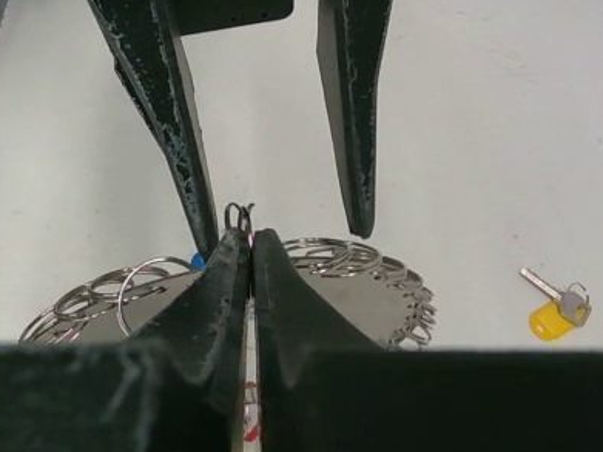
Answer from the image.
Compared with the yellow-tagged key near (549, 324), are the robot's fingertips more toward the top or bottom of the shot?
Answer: Top.
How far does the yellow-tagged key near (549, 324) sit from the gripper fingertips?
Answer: Approx. 33.5 centimetres.
